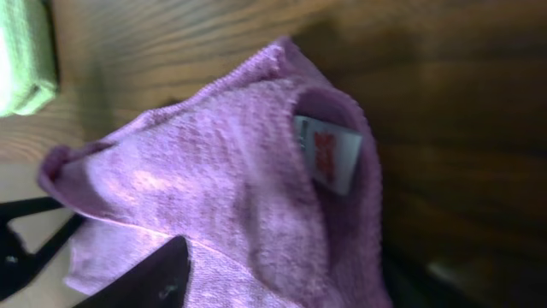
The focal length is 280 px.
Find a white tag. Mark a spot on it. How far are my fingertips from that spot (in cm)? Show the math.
Where the fingertips would meet: pixel (270, 254), depth ≈ 9.5 cm
White tag: pixel (329, 141), depth ≈ 8.2 cm
Ahead = object depth − fingertip depth = 8.2 − 9.5 = -1.3 cm
Right of the fingertips ≈ 1.7 cm
Down from the fingertips ≈ -3.8 cm
Distance = √(ahead² + right² + down²) = √((-1.3)² + 1.7² + (-3.8)²) = 4.4 cm
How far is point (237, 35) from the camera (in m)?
0.13
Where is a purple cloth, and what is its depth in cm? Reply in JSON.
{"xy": [197, 174], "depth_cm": 11.7}
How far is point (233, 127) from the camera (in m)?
0.10
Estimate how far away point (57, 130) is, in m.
0.30
